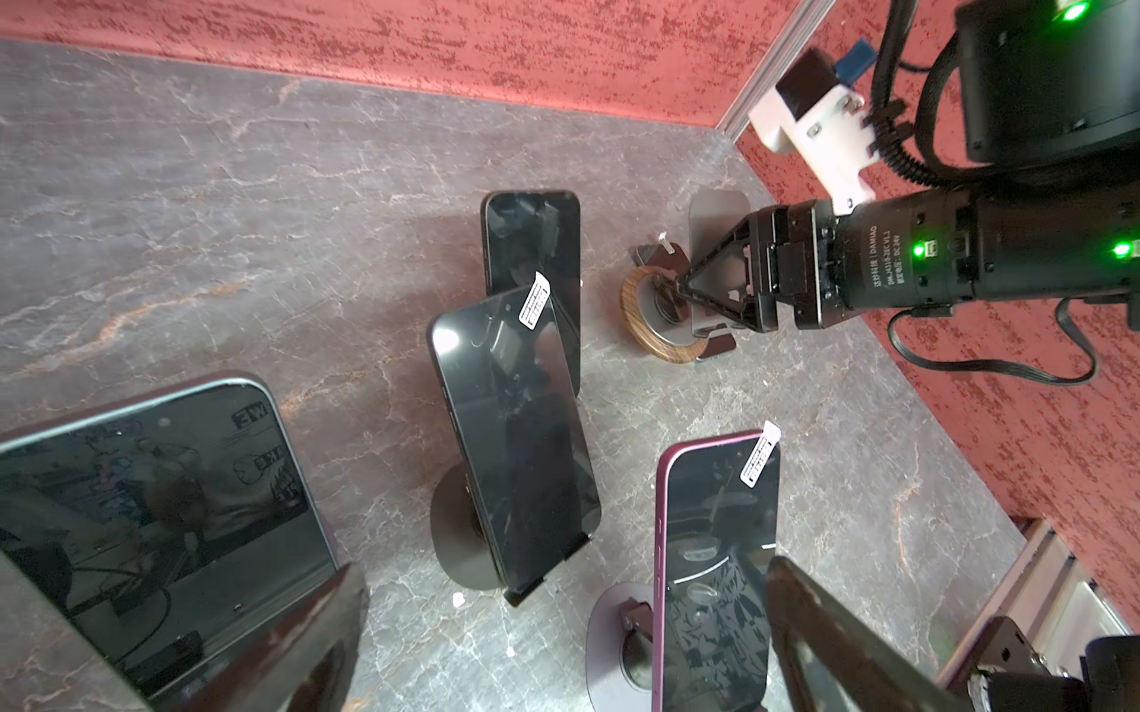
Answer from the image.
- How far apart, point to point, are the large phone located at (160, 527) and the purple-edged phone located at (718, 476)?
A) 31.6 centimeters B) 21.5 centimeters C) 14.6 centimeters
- B
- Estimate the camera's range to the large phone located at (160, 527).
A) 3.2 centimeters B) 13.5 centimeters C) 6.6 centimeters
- B
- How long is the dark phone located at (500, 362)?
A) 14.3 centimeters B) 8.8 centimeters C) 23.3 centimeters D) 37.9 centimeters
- A
